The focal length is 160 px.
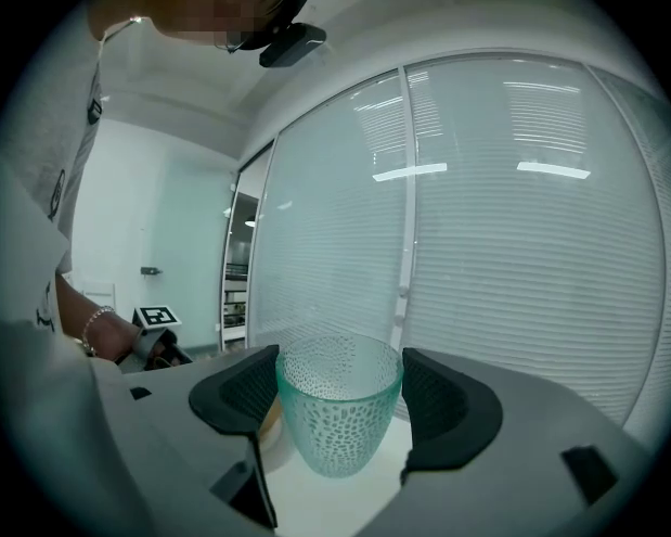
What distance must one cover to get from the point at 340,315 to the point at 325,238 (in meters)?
0.35

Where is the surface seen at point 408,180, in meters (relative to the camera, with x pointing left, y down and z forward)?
(-0.263, -0.319, 0.521)

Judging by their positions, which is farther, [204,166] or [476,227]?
[204,166]

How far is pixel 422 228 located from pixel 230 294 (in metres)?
3.08

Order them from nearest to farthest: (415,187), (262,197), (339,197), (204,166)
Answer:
(415,187) → (339,197) → (262,197) → (204,166)

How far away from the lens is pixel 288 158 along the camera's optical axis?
1.01 metres

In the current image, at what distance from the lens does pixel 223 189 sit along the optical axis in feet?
5.36

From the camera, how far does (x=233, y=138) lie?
5.187 feet

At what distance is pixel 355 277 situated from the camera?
65.0 centimetres

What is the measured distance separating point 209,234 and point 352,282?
71.89 inches

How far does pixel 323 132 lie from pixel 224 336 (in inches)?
101.38

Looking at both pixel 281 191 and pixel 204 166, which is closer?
pixel 281 191

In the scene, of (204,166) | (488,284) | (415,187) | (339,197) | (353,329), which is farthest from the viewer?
(204,166)

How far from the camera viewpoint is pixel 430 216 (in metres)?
0.48

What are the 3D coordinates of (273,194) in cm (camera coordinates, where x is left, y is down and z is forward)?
(44.2, -52.3, 106.8)

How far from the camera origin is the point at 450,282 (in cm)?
43.7

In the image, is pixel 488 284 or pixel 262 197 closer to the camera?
pixel 488 284

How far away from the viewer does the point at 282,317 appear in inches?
36.13

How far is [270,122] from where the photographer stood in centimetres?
128.7

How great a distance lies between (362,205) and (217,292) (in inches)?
76.00

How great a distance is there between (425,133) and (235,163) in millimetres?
2172

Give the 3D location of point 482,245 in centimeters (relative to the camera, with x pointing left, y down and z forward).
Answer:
(-43.5, -6.5, 38.2)

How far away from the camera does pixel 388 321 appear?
0.56 metres
